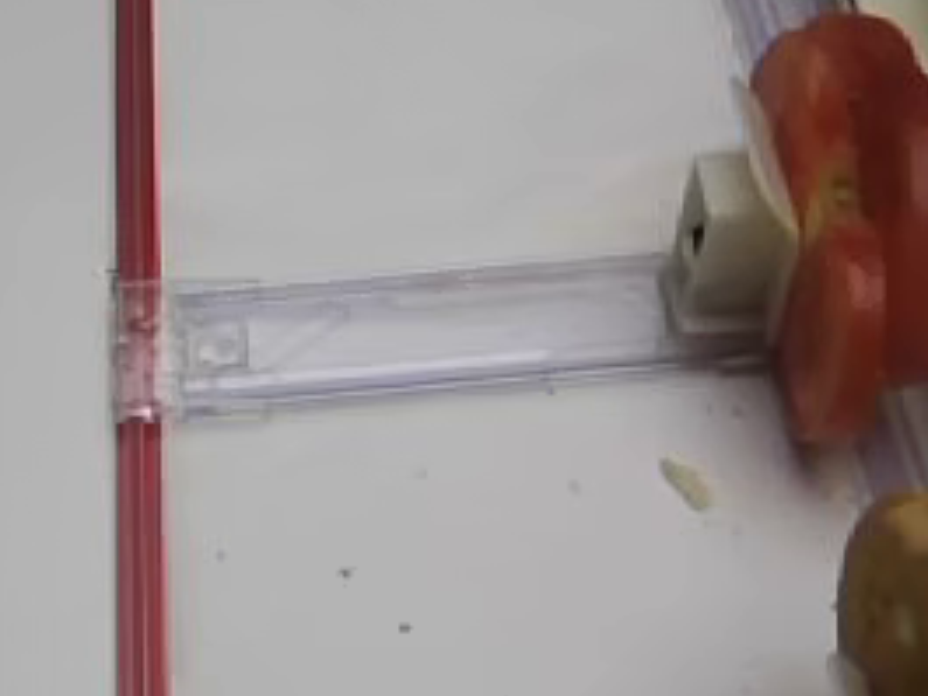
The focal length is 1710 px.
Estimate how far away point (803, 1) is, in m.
0.463
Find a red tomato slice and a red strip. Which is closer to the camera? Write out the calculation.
Red tomato slice: at (831, 309), depth ≈ 34.7 cm
Red strip: at (141, 515), depth ≈ 38.5 cm
Compare the depths: 34.7 < 38.5
Answer: red tomato slice
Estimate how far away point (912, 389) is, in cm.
38.8
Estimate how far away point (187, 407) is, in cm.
40.1
